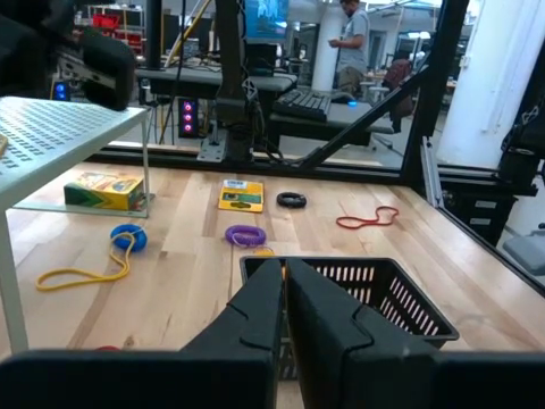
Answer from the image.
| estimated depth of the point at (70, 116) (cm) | 37.9 |
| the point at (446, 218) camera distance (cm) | 65.3 |
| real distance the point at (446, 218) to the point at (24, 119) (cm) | 63.4 |
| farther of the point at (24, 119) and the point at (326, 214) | point at (326, 214) |
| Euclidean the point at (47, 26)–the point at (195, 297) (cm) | 26.6 |
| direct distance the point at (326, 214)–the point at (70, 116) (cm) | 40.0 |
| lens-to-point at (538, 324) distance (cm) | 39.6 |
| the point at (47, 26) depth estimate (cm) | 26.0 |
